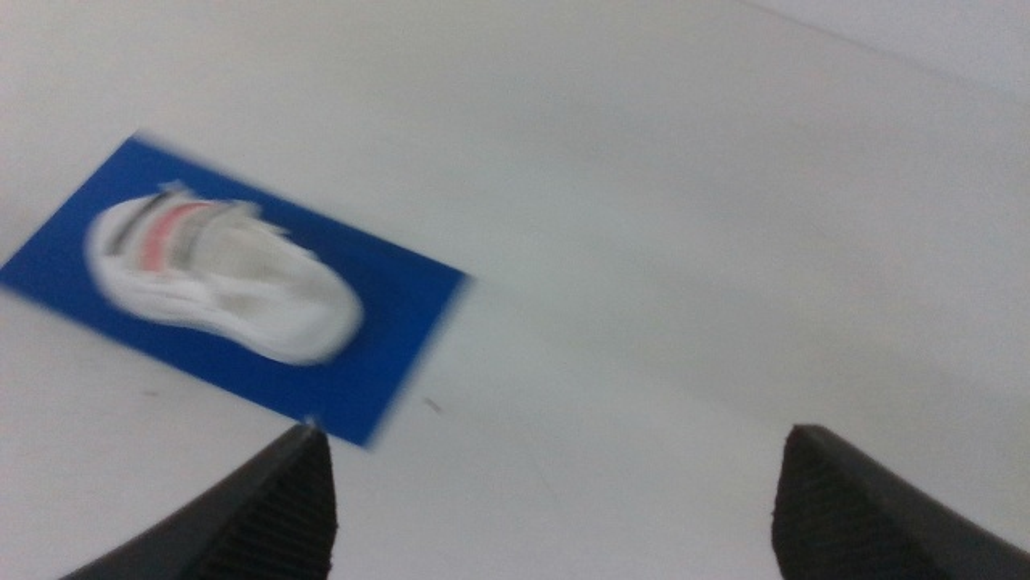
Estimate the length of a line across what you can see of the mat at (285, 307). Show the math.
Physical span ≈ 19.9 cm
Opposite edges: (57, 212), (413, 360)
Apparent span = √((413 − 57)² + (360 − 212)²) = 386 px
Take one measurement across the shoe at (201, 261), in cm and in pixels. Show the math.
Physical span ≈ 12.8 cm
Opposite edges: (91, 226), (363, 313)
Apparent span = √((363 − 91)² + (313 − 226)²) = 286 px
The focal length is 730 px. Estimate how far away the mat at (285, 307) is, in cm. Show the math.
Distance from the camera = focal length × physical span / apparent span = 730 × 19.9 / 386 = 37.6 cm
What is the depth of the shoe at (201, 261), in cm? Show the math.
Distance from the camera = focal length × physical span / apparent span = 730 × 12.8 / 286 = 32.7 cm
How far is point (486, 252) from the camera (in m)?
0.38
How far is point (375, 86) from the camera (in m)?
0.44
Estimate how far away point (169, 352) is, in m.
0.33
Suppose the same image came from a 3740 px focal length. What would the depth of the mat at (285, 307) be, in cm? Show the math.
Distance from the camera = focal length × physical span / apparent span = 3740 × 19.9 / 386 = 192.8 cm
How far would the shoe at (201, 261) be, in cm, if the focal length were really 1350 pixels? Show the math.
Distance from the camera = focal length × physical span / apparent span = 1350 × 12.8 / 286 = 60.4 cm
